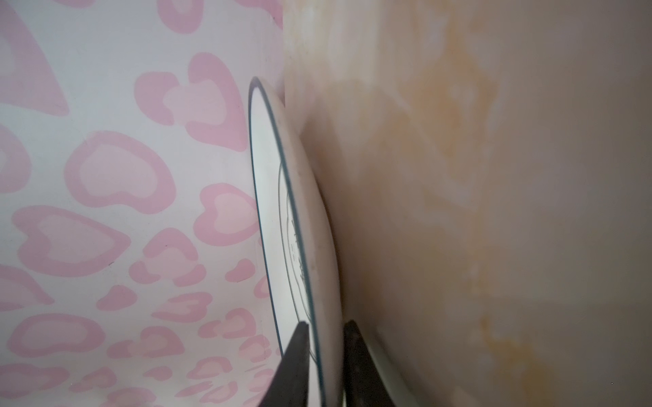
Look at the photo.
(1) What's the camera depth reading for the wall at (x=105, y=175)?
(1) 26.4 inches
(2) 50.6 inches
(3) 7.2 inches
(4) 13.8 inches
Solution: 3
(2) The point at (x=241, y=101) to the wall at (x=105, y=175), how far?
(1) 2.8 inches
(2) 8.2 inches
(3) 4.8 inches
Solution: 3
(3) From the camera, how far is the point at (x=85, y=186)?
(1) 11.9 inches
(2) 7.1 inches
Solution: 2
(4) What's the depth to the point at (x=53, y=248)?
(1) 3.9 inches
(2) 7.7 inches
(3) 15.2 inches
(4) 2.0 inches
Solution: 2
